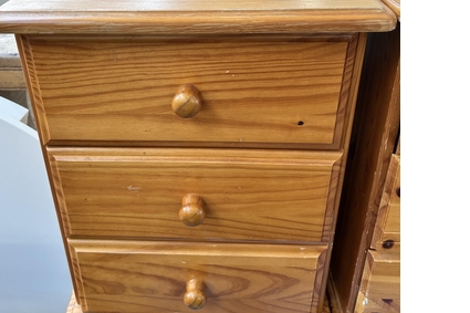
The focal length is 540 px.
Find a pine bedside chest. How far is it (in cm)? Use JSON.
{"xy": [196, 136], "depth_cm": 72.3}
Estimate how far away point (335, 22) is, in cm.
62.5
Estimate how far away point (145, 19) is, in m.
0.64
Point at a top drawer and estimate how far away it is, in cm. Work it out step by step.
Location: (211, 75)
Edges: (32, 89), (347, 92)
Apparent size = sqrt((347 - 32)^2 + (92 - 89)^2) = 315 px
Real size: about 39.9 cm
Depth = focal length * real size / apparent size = 540 * 39.9 / 315 = 68.4 cm
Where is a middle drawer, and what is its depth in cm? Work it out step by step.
Location: (196, 194)
Edges: (54, 189), (333, 196)
Apparent size = sqrt((333 - 54)^2 + (196 - 189)^2) = 279 px
Real size: about 39.0 cm
Depth = focal length * real size / apparent size = 540 * 39.0 / 279 = 75.5 cm
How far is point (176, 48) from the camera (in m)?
0.67
